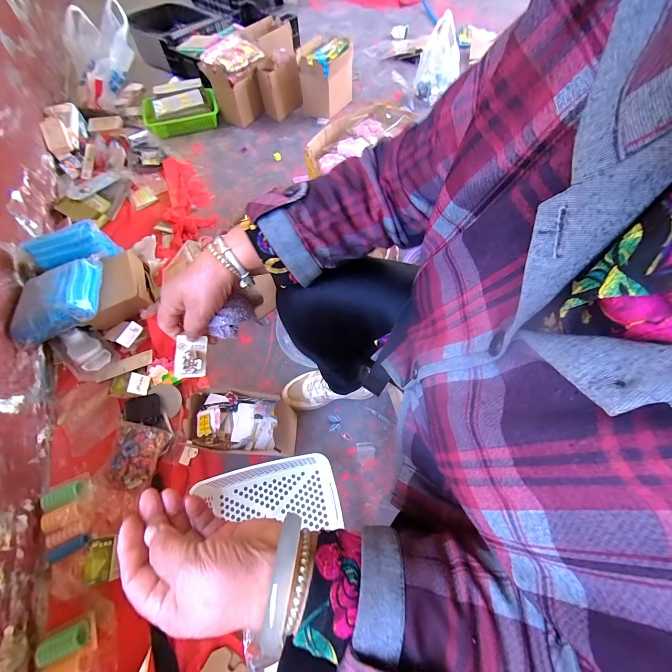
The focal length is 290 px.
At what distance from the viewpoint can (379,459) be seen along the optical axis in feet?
2.359

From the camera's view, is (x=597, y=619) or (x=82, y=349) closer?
(x=597, y=619)

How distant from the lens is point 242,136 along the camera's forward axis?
1.394 meters

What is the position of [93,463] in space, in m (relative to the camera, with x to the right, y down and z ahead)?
(-0.591, 0.311, 0.717)

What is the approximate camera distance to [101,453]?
736 mm

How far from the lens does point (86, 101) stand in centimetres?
150.5

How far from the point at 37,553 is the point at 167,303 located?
2.443 ft

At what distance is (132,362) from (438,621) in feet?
3.073

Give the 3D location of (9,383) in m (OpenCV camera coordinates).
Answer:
(-0.802, 0.116, 0.722)

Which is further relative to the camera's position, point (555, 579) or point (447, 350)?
point (447, 350)

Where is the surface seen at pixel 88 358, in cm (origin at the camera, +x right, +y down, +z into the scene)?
(-69.9, 6.4, 82.9)

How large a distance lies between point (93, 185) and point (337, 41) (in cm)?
121.8

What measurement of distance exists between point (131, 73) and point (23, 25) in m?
0.697

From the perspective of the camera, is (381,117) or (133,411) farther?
(381,117)

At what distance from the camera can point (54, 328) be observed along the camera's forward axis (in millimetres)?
756

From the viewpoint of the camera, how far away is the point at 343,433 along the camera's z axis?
2.441 ft

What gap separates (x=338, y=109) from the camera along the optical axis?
1481mm

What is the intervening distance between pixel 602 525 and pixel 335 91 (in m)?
1.779

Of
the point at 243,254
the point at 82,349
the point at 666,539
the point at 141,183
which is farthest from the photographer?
the point at 141,183

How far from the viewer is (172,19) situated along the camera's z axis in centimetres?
175.6

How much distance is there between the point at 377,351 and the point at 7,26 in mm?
2477

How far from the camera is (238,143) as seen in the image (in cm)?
138.8

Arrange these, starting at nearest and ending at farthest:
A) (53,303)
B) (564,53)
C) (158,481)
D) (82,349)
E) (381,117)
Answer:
1. (564,53)
2. (158,481)
3. (53,303)
4. (82,349)
5. (381,117)
